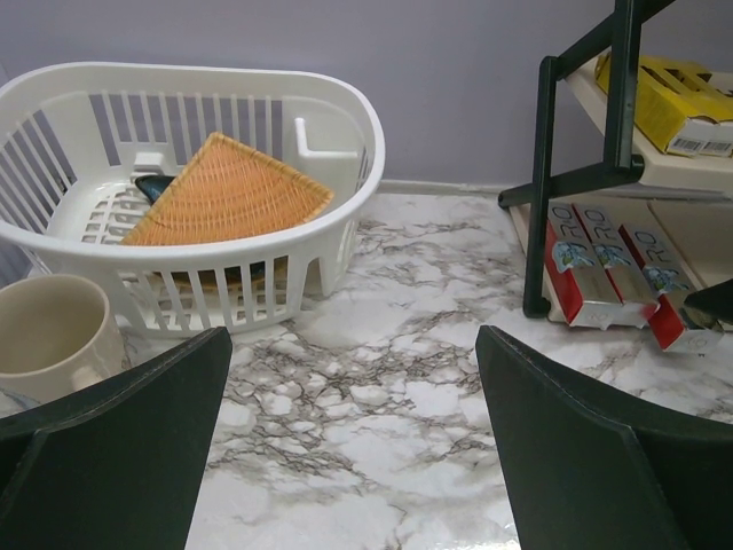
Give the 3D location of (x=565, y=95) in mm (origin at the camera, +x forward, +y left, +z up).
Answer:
(643, -283, 267)

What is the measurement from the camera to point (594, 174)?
0.436m

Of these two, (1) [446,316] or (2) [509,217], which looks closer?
(1) [446,316]

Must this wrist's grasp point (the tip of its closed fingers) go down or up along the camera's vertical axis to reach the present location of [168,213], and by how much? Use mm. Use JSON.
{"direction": "up", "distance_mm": 96}

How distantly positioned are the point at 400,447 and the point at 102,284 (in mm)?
308

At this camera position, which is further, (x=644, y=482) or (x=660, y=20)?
(x=660, y=20)

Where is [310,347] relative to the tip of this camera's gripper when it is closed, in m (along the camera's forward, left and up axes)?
(0.344, 0.058, -0.055)

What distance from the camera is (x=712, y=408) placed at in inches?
19.71

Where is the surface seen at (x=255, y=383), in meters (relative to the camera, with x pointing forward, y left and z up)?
(0.457, 0.116, -0.105)

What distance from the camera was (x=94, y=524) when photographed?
7.8 cm

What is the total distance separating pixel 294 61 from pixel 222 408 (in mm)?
435

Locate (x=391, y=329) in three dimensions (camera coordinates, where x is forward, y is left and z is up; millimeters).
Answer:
(523, -25, -57)

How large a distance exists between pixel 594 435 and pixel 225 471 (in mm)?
391

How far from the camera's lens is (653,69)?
1.525 feet

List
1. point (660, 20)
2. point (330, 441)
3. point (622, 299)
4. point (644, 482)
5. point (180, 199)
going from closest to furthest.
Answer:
point (644, 482), point (330, 441), point (622, 299), point (180, 199), point (660, 20)

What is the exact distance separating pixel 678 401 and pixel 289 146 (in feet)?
1.888

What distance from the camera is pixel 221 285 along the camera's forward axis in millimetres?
404

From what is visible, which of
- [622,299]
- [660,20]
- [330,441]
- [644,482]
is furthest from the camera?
[660,20]

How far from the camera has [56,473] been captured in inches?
2.69

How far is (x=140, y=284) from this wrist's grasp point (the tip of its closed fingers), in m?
0.307

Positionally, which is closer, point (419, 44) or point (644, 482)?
point (644, 482)

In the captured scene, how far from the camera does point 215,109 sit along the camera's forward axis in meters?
0.585

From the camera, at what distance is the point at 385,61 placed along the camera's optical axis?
0.588 m

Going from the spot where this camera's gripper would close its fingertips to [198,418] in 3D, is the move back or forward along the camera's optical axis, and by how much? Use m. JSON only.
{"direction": "back", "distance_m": 0.026}

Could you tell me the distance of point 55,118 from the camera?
52.6 centimetres

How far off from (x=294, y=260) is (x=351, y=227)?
3.95 inches

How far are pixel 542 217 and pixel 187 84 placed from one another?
18.47 inches
